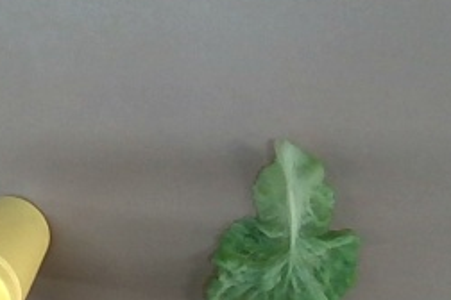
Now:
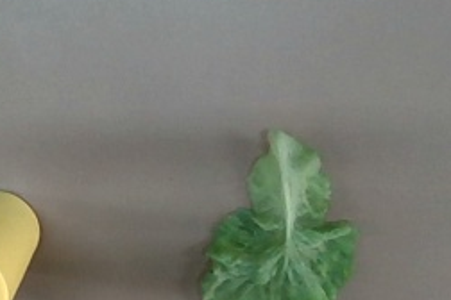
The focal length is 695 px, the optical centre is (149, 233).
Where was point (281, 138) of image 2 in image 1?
[287, 148]
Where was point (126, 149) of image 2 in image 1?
[135, 156]
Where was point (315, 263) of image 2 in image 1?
[318, 270]
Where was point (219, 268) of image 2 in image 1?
[224, 275]
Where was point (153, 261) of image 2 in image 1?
[159, 267]
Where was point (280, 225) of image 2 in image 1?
[284, 233]
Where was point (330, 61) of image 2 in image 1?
[335, 74]
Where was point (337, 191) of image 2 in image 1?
[340, 201]
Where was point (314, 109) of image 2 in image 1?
[318, 121]
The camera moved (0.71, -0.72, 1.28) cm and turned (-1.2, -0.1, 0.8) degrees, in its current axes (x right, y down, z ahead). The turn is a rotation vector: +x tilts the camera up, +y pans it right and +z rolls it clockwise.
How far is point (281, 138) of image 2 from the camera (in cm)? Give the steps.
Match in image 1: (287, 148)
Lens distortion: small
Corrected for the turn = (287, 148) rotated by (1.2, 0.1, -0.8) degrees = (287, 131)
Parallax in y = 131 − 138 = -7 px, too small to triangulate
Depth ≈ 49.6 cm
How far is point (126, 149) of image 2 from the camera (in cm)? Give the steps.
Match in image 1: (135, 156)
Lens distortion: small
Corrected for the turn = (135, 156) rotated by (1.2, 0.1, -0.8) degrees = (135, 141)
Parallax in x = 135 − 126 = 9 px, too small to triangulate
Depth ≈ 52.7 cm
